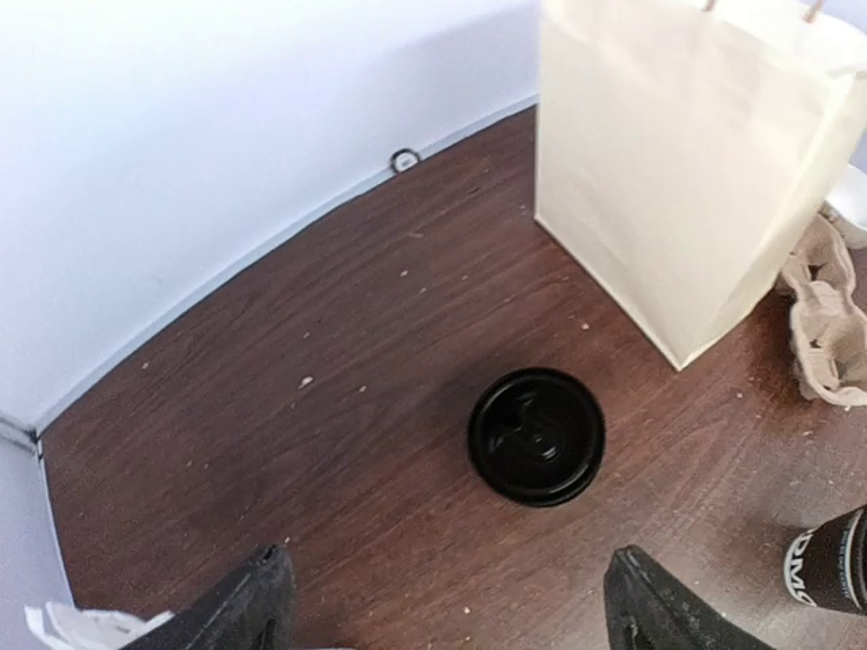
1. Which way should a virtual pan shift the view, left or right, so that the bag at (702, 122) drifts toward the edge?
left
2. To move the bag at (702, 122) off the picture by the shortest route, should it be slid left or right?
right
